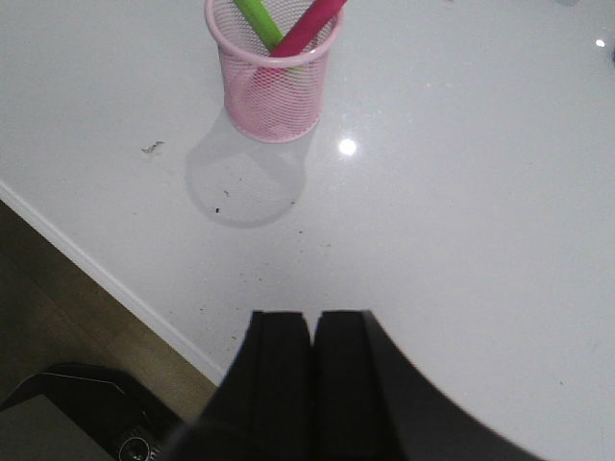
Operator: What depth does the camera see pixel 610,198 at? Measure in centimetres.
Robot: 39.0 centimetres
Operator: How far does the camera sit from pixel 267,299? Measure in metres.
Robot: 0.337 metres
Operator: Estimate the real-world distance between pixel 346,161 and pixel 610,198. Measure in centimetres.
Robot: 21.8 centimetres
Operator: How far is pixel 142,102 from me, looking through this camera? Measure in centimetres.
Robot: 39.4 centimetres
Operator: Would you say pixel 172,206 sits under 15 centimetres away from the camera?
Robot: no
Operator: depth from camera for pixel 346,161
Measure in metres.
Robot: 0.386 metres
